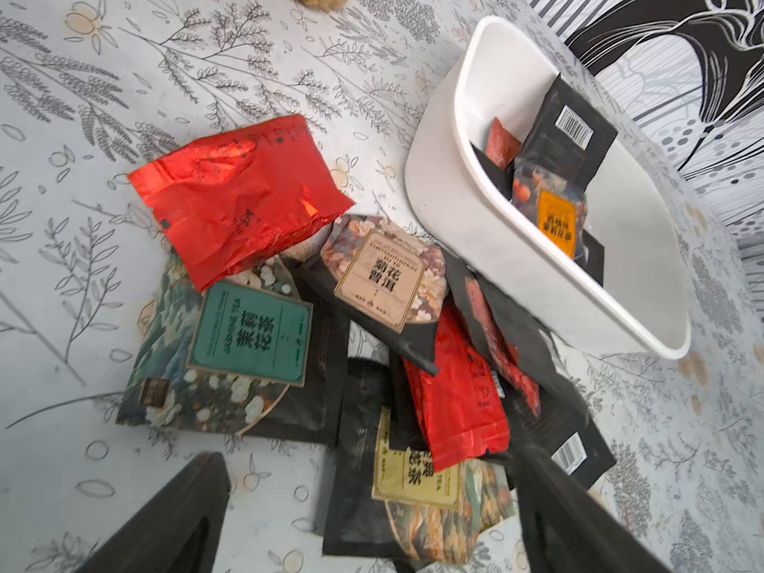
the red sachet @ (242, 193) left or right of hand: left
the red sachet @ (242, 193) approach-axis distance ahead of gripper (centimetres): 9.5
